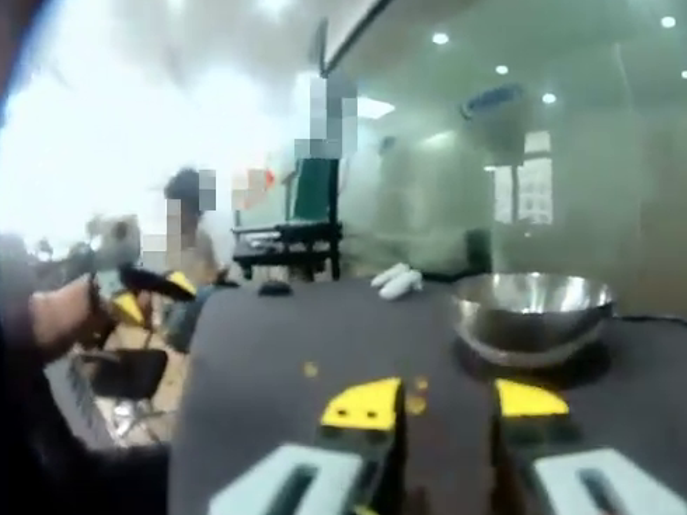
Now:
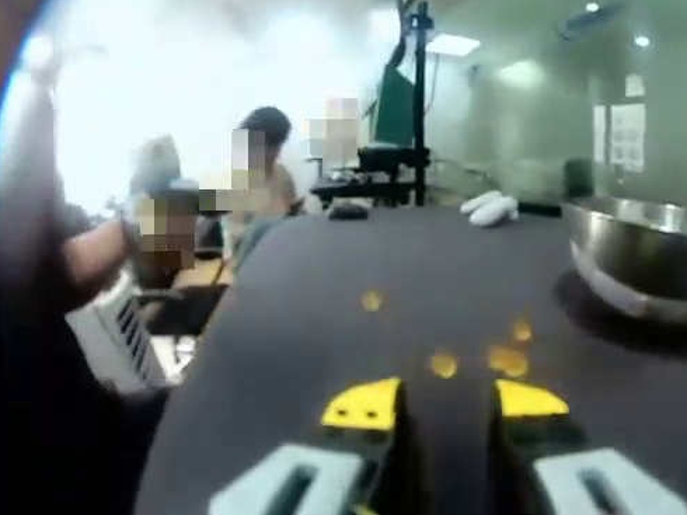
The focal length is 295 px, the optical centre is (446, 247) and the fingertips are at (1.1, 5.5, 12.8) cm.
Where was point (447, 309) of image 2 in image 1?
[364, 372]
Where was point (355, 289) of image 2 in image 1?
[293, 360]
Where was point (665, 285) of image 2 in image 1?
[524, 343]
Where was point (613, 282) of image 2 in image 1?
[485, 346]
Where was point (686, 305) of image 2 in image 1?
[538, 355]
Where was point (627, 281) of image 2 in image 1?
[494, 344]
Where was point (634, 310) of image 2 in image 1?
[503, 363]
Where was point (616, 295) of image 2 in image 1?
[489, 354]
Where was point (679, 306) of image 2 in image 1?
[535, 357]
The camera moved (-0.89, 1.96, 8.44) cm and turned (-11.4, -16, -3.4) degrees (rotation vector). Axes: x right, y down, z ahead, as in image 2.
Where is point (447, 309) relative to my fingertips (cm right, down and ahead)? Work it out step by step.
Match in image 1: (364, 372)
Lens distortion: too large to triangulate
Depth by eye ~ 24.6 cm
Right of the camera = (x - centre x) * depth / focal length = (447 - 446) * 24.6 / 295 = 0.1 cm
Down from the camera = (y - centre y) * depth / focal length = (309 - 247) * 24.6 / 295 = 5.2 cm
Offset = (right, down, depth) - fingertips = (0.1, 5.2, 24.6) - (1.1, 5.5, 12.8) = (-1.0, -0.3, 11.8) cm
Is that point where the fingertips would close? no
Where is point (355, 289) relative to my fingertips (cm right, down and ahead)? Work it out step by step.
Match in image 1: (293, 360)
Lens distortion: too large to triangulate
Depth by eye ~ 28.1 cm
Right of the camera ~ -9.0 cm
Down from the camera ~ 4.2 cm
Offset = (right, down, depth) - fingertips = (-9.0, 4.2, 28.1) - (1.1, 5.5, 12.8) = (-10.1, -1.3, 15.3) cm
Is that point where the fingertips would close? no
